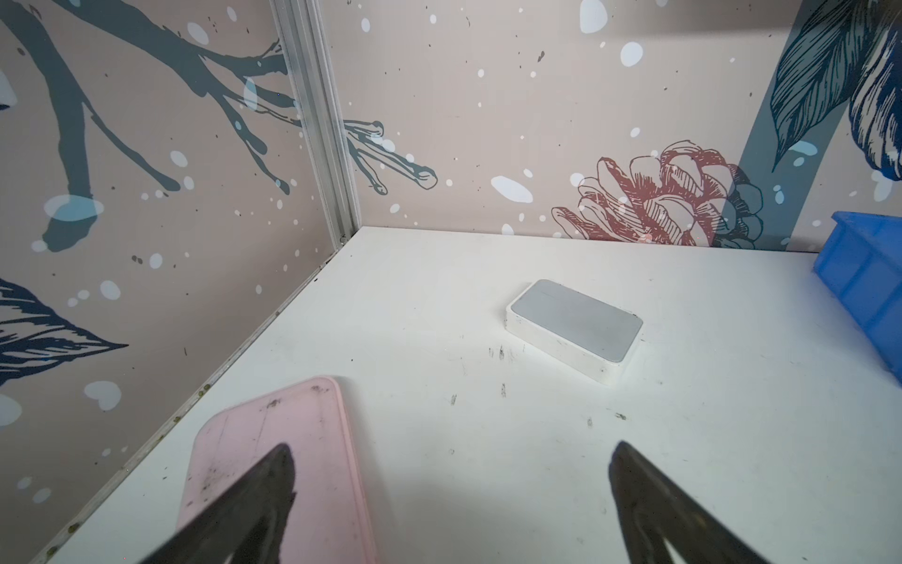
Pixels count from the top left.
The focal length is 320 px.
How far would my fingertips travel in a straight line to get to the pink case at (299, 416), in inches?
5.8 inches
